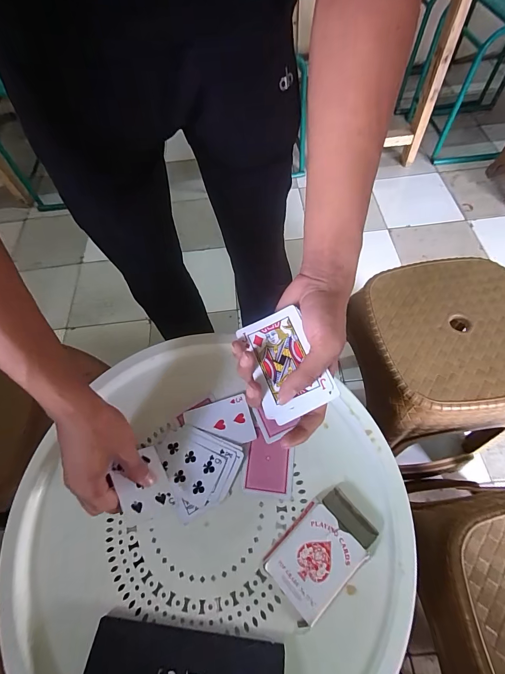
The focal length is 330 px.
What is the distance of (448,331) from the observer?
521 mm

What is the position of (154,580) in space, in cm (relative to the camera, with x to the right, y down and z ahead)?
(-10.7, 26.6, 35.9)

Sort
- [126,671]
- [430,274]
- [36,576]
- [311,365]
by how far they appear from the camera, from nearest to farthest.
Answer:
[311,365] → [126,671] → [36,576] → [430,274]

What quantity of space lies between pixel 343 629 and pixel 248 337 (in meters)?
0.303

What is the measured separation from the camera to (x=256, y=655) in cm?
32.0

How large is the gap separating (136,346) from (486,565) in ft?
3.243

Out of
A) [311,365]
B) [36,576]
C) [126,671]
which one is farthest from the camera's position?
[36,576]

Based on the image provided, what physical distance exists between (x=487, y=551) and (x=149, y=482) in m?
0.403

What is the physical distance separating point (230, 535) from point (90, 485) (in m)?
0.163

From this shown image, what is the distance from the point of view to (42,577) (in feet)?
1.197

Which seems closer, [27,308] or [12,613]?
[27,308]

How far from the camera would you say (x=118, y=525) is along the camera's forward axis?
38.7 centimetres

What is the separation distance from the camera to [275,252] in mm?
615

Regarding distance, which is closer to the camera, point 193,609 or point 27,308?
point 27,308

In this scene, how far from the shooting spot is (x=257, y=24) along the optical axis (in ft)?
1.228

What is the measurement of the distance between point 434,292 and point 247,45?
0.446m

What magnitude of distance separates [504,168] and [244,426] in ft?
4.859

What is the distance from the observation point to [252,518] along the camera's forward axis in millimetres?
380

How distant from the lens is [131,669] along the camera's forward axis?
1.034 feet

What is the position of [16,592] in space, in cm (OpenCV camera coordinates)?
(-25.0, 27.1, 34.9)

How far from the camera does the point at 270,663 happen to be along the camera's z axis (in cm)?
31.4

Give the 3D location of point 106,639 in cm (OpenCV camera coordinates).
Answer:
(-14.6, 30.1, 32.8)

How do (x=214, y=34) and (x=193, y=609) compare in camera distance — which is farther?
(x=214, y=34)
